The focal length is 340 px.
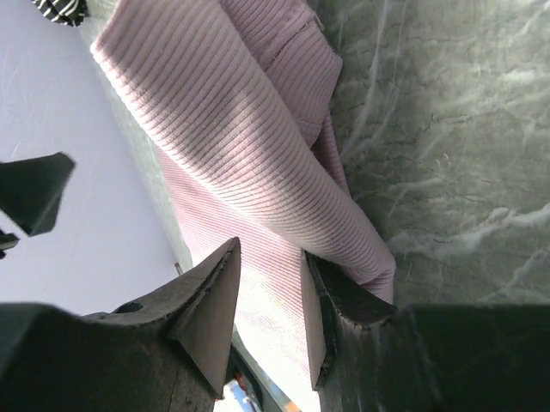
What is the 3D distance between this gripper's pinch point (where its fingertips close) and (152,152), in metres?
0.326

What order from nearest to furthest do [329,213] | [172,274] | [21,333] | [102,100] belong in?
[21,333]
[329,213]
[102,100]
[172,274]

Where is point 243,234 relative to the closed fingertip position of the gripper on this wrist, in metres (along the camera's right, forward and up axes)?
(-0.013, 0.015, 0.004)

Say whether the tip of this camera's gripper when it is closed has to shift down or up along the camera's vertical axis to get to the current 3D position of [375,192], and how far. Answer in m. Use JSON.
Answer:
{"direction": "up", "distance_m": 0.022}

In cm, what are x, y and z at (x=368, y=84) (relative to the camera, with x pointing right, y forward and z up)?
(2.4, 9.2, 3.3)

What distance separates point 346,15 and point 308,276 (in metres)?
0.079

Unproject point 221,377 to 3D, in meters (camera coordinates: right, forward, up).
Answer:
(-0.020, 0.109, -0.056)

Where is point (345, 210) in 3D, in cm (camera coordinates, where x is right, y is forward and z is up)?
(1.8, 9.7, -0.2)

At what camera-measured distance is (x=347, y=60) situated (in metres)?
0.095

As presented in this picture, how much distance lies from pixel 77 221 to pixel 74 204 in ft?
0.117

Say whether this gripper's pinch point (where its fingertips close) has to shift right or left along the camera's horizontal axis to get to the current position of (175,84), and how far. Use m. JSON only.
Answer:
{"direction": "left", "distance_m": 0.018}

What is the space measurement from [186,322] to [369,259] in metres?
0.057

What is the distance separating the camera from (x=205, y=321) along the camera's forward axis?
0.288ft

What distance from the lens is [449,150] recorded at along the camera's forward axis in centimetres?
8.0

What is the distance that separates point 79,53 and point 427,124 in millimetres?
680

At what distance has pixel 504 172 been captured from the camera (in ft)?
0.234

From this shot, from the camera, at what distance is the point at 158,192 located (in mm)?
532

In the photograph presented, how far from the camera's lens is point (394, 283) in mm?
120

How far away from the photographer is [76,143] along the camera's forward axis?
0.619 metres

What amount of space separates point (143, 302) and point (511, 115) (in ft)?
0.293

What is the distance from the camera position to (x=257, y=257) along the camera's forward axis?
16.3cm

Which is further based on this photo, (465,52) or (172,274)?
(172,274)

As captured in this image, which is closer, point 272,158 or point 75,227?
point 272,158

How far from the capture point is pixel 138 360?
0.053m

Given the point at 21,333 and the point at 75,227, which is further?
the point at 75,227

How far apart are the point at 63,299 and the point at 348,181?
30.01 inches

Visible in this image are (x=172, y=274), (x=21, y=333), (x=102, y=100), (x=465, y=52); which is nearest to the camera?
(x=21, y=333)
